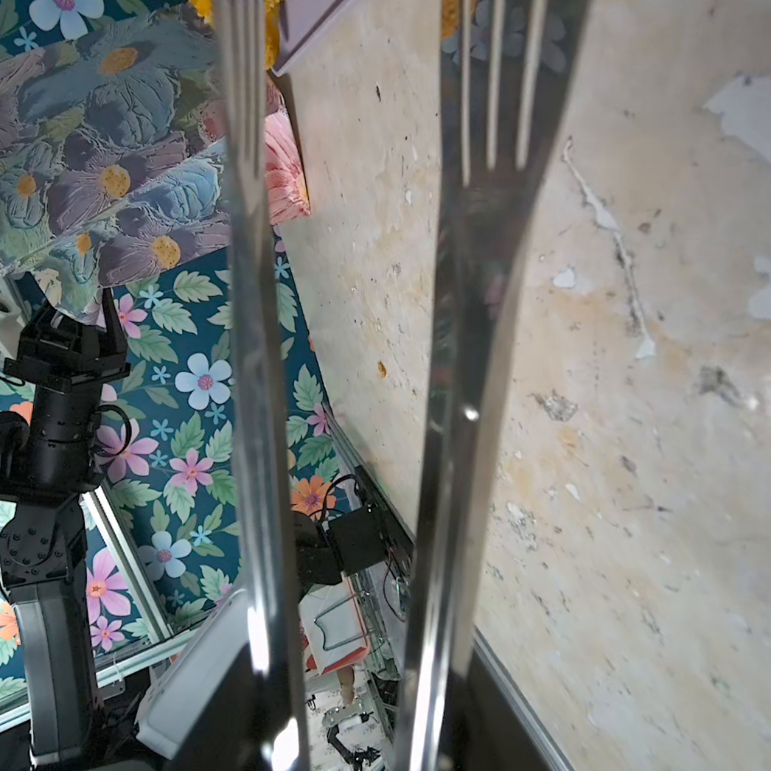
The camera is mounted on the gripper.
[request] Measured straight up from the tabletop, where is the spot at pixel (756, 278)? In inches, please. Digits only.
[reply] 0.0
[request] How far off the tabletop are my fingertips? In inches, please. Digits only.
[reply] 3.7
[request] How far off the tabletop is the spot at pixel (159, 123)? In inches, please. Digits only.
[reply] 4.0
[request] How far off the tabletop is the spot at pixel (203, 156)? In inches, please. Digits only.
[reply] 3.1
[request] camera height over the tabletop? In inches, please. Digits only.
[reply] 3.8
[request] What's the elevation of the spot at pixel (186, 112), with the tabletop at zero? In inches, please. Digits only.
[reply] 3.1
